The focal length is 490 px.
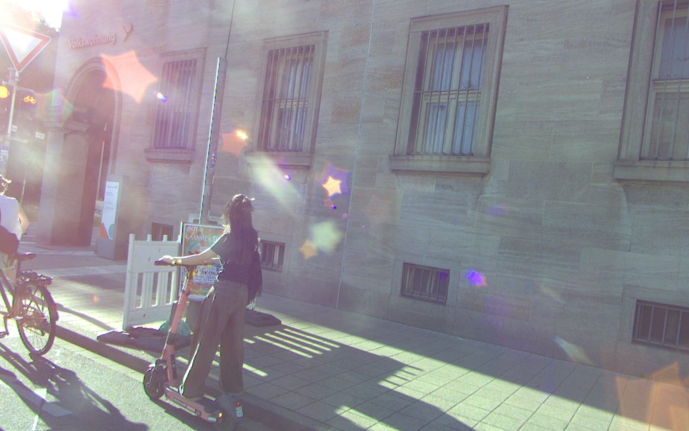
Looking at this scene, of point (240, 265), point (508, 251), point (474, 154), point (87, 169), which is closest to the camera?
point (240, 265)

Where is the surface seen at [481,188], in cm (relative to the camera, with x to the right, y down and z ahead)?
(203, -39, 706)

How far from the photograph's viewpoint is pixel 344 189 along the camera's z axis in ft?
27.9

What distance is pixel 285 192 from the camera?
9317 millimetres

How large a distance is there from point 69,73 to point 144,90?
12.3 feet

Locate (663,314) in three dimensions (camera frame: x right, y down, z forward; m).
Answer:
(3.95, 1.18, 5.68)

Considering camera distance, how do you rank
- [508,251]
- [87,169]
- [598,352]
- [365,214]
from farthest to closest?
[87,169]
[365,214]
[508,251]
[598,352]

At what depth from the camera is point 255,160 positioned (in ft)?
31.7

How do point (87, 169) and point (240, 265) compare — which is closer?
point (240, 265)

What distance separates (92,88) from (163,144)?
14.3 feet

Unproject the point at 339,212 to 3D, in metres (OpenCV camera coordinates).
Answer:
(-0.08, -0.04, 8.50)

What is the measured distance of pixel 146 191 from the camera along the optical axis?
38.8 feet

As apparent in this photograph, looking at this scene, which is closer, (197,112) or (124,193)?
(197,112)

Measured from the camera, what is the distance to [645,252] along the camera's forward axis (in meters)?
5.72

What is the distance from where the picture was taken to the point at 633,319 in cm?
573

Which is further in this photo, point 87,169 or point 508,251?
point 87,169

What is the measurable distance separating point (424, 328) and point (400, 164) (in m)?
2.53

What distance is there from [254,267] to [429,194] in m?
4.15

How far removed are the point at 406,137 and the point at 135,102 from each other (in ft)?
25.5

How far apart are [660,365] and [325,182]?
5.76m

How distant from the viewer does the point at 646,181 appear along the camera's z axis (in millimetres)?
5759

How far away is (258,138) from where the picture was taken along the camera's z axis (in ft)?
32.0

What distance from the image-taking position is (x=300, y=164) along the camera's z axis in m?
9.02
